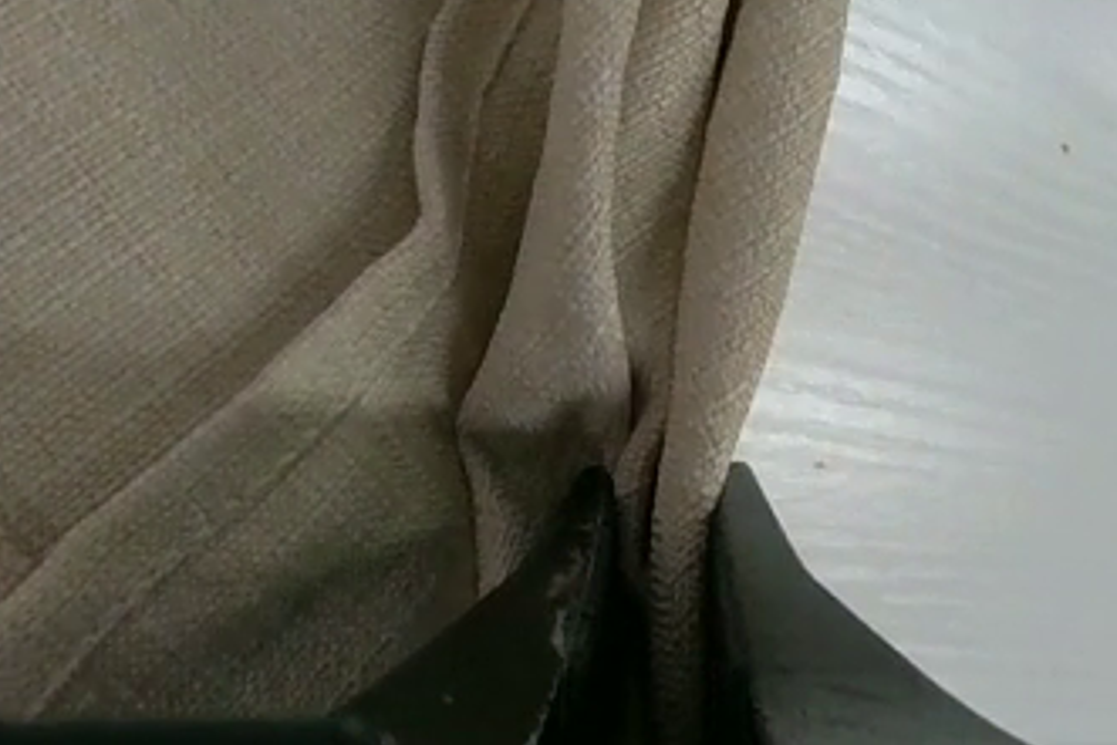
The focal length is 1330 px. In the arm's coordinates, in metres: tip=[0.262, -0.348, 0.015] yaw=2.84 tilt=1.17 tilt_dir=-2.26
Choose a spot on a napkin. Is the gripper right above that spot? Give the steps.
Napkin: pixel (79, 25)
Spot straight below the gripper: (603, 499)
Gap right in the image ~ -0.063 m
Gap up in the image ~ 0.041 m
Image right, in the arm's axes = (cos(yaw), sin(yaw)) = (cos(2.84), sin(2.84)) = (-0.955, 0.297)
Image up, in the arm's axes = (-sin(yaw), cos(yaw)) = (-0.297, -0.955)
Move = gap right * image right + gap up * image up = -0.063 * (-0.955, 0.297) + 0.041 * (-0.297, -0.955) = (0.048, -0.058) m
New position = tip + move = (0.262, -0.348) + (0.048, -0.058) = (0.310, -0.406) m
Length of the move = sqrt(0.048**2 + (-0.058)**2) = 0.075 m
Lined up (within 0.02 m)? 0.075 >= 0.02, so no
